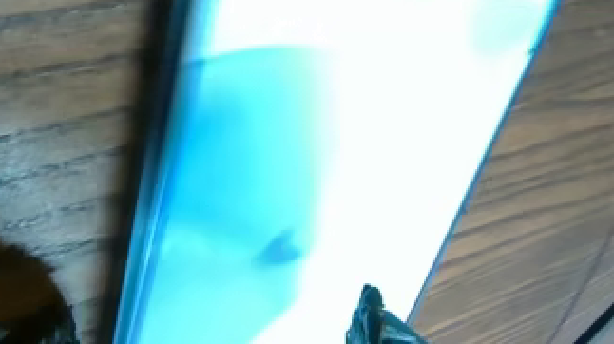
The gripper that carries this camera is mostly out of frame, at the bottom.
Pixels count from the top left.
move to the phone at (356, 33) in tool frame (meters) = right 0.02, up 0.04, forward 0.01
